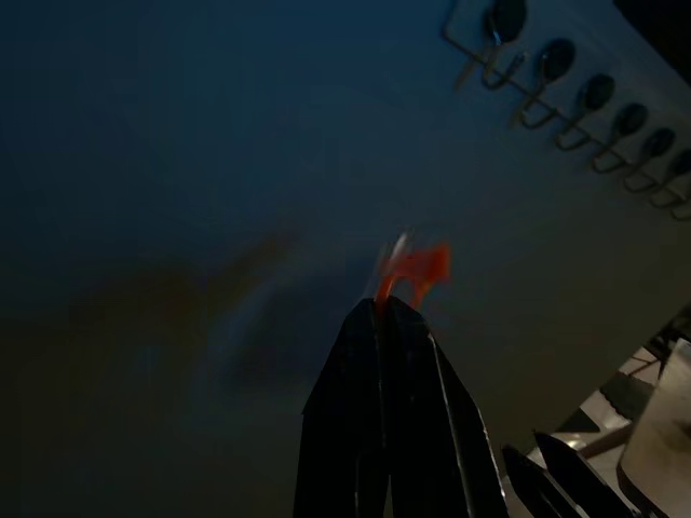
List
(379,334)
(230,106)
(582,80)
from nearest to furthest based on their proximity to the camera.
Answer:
(379,334), (230,106), (582,80)

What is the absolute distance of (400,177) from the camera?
224 mm

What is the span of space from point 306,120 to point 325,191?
0.121ft

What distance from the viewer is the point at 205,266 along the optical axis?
203mm

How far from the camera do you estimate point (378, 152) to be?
8.29 inches

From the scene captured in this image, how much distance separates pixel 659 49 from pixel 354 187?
0.649ft

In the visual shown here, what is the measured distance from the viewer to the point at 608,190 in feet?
0.99

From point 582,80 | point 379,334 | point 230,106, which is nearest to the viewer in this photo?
point 379,334

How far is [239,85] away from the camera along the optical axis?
16.7 centimetres

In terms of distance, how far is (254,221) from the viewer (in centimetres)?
20.2

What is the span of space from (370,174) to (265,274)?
7.4 centimetres

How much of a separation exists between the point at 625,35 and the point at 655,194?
0.500ft

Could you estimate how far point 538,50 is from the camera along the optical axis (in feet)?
0.70

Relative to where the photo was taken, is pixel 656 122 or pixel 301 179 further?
pixel 656 122

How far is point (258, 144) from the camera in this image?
0.18 metres

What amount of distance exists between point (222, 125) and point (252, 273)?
7.5cm

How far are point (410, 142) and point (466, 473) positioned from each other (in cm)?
17.6

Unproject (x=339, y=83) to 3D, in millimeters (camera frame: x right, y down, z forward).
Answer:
(-3, -75, 184)

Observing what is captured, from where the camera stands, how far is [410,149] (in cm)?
21.7

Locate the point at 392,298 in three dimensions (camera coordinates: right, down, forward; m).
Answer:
(0.012, 0.010, 0.107)

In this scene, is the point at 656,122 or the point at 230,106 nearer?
the point at 230,106

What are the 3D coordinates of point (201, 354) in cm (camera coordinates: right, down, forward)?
(-7.7, 5.1, 23.0)
